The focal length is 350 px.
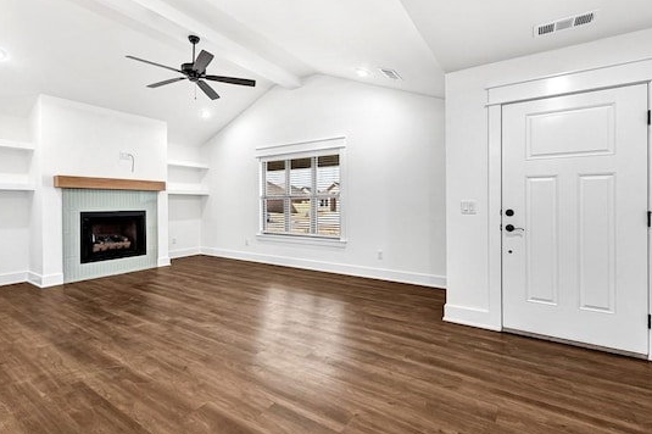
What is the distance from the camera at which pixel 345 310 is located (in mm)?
3883

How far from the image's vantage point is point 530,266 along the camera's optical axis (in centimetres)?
319

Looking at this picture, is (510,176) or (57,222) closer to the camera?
(510,176)

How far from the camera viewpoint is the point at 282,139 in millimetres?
6415

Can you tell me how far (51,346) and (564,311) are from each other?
170 inches

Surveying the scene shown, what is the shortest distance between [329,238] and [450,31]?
3796 mm

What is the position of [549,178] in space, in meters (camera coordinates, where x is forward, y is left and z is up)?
(3.09, -1.90, 0.33)

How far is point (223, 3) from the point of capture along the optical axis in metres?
3.26

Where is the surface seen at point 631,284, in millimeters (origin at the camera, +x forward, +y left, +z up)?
(2816, -2335, -516)

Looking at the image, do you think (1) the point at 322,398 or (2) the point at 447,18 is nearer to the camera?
(1) the point at 322,398

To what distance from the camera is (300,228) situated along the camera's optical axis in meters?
6.38

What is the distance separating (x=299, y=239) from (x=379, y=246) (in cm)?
157

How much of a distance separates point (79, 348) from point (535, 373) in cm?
350

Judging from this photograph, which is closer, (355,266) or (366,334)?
(366,334)

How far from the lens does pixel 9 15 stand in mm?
3400

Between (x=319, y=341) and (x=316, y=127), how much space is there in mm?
4023

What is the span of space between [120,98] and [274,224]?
3.37 meters

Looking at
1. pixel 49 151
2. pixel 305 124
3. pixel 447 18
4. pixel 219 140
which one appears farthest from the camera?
pixel 219 140

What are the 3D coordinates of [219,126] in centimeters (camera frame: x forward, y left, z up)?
(720, 227, 194)

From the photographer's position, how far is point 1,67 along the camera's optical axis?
404 cm

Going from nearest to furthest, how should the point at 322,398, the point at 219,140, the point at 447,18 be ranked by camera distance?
the point at 322,398
the point at 447,18
the point at 219,140

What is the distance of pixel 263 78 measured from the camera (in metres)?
5.95

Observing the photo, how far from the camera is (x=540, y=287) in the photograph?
3151 millimetres
